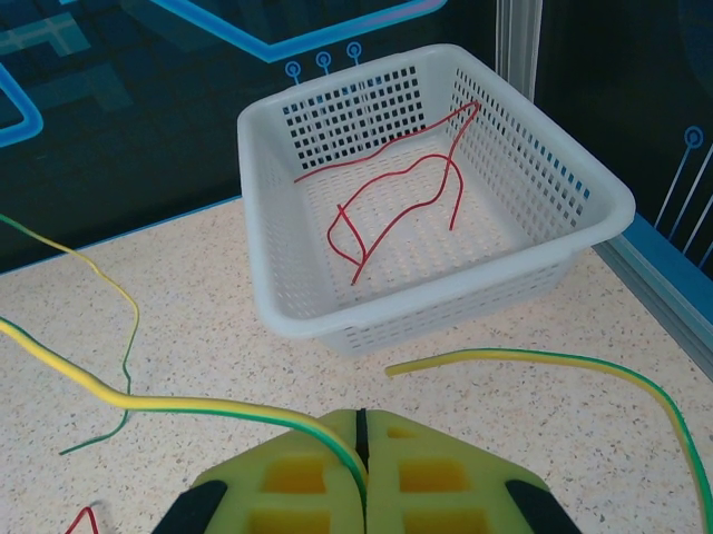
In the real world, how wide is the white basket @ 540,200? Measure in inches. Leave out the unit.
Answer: 10.3
